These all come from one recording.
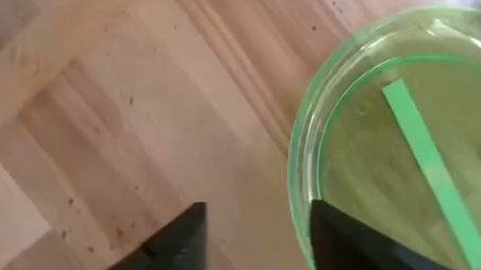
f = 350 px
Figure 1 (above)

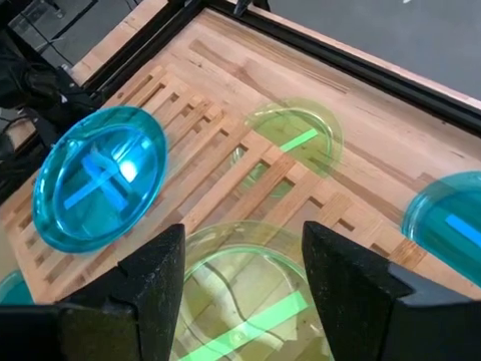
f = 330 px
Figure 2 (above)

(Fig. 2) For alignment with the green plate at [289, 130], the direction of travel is right.
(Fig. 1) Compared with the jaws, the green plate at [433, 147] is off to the right.
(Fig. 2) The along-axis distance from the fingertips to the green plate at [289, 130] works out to 37 cm.
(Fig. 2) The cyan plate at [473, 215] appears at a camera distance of 35 cm.
